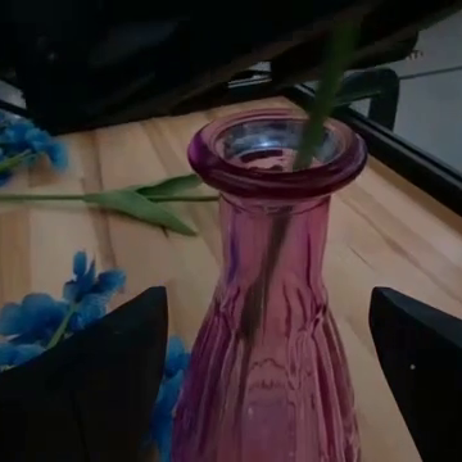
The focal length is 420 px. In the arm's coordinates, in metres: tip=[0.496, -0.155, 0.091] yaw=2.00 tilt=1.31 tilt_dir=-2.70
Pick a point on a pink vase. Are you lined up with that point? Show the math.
Pink vase: pixel (268, 320)
Spot straight below the gripper: (275, 303)
Gap right in the picture ≈ -0.002 m
Gap up in the picture ≈ -0.013 m
Picture right, in the arm's axes = (cos(yaw), sin(yaw)) = (cos(2.00), sin(2.00)) = (-0.416, 0.909)
Picture up, in the arm's axes = (-sin(yaw), cos(yaw)) = (-0.909, -0.416)
Move = gap right · picture right + gap up · picture up = -0.002 · (-0.416, 0.909) + (-0.013) · (-0.909, -0.416) = (0.013, 0.004) m
Target = tip + move = (0.496, -0.155) + (0.013, 0.004) = (0.509, -0.151) m
Distance to move = √(0.013² + 0.004²) = 0.014 m
Lined up (within 0.02 m)? 0.014 < 0.02, so yes
